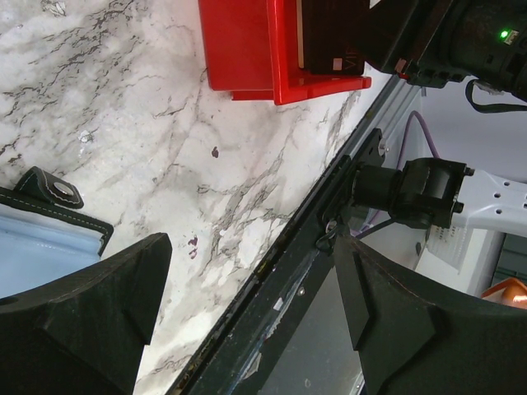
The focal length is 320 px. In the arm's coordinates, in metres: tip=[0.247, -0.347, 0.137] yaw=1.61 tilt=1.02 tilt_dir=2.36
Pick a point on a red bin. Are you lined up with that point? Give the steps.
Red bin: pixel (249, 34)
Spot straight below the gripper: (125, 201)
Offset right in the picture ~ 0.070 m
Offset up in the picture ~ 0.109 m
Picture right, in the arm's axes = (cos(yaw), sin(yaw)) = (cos(1.61), sin(1.61)) = (-0.039, 0.999)
Picture up, in the arm's axes = (-sin(yaw), cos(yaw)) = (-0.999, -0.039)
Move = offset right * picture right + offset up * picture up = 0.070 * (-0.039, 0.999) + 0.109 * (-0.999, -0.039) = (-0.112, 0.066) m
New position = tip + move = (0.247, -0.347) + (-0.112, 0.066) = (0.135, -0.281) m
Length of the move = sqrt((-0.112)**2 + 0.066**2) = 0.130 m
Lined up (within 0.02 m)? 0.130 >= 0.02, so no
